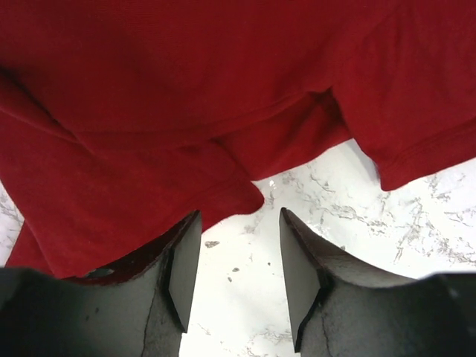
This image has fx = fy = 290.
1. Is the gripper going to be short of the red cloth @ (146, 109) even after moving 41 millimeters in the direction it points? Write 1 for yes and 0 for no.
0
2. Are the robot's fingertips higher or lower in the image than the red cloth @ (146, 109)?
lower
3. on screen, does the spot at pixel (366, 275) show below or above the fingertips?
below
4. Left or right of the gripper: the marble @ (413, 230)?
right
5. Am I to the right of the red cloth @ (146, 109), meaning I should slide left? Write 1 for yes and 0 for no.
1
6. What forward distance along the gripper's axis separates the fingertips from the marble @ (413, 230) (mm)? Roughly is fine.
36 millimeters
